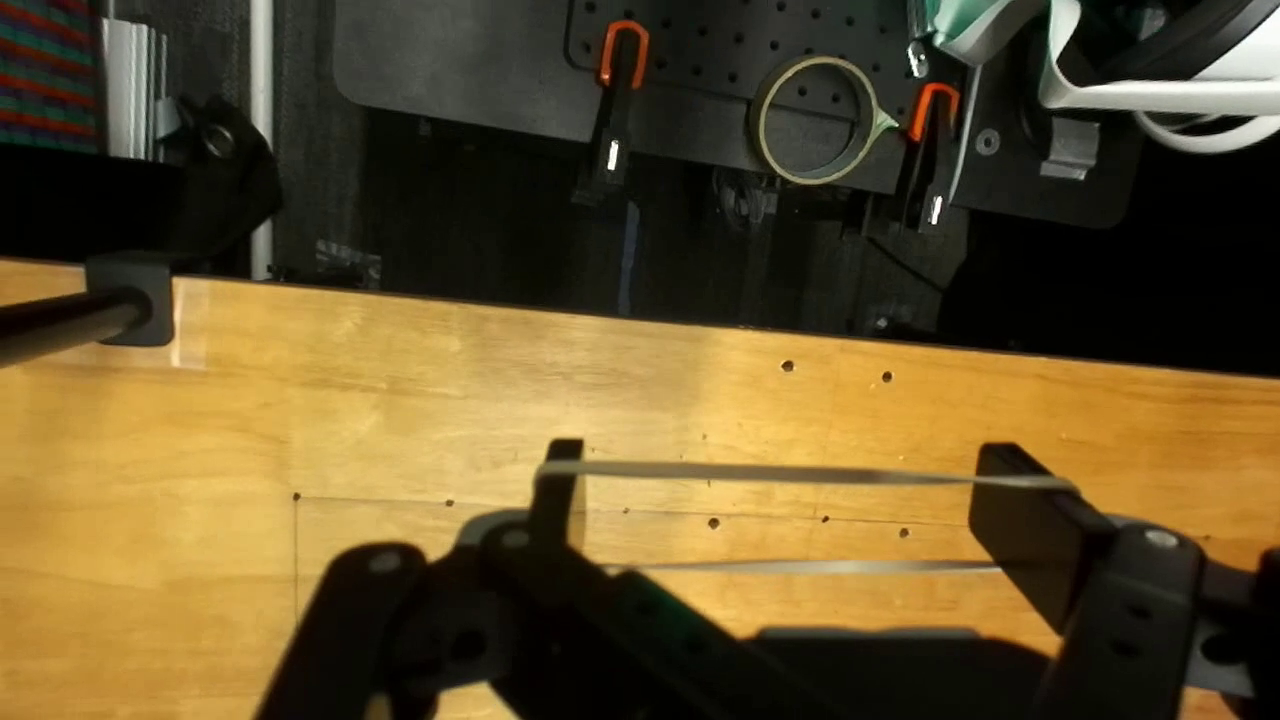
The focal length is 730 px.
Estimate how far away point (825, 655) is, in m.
0.093
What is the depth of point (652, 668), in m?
0.081
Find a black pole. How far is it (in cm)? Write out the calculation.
Pixel: (81, 321)
Edges: (69, 295), (78, 346)
Size in the image = sqrt((78 - 69)^2 + (346 - 295)^2) = 52 px
Real size ≈ 3.1 cm
Depth = focal length * real size / size in the image = 730 * 3.1 / 52 = 43.5 cm
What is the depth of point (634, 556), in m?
0.568
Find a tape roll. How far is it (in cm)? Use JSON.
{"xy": [766, 126], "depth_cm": 52.4}
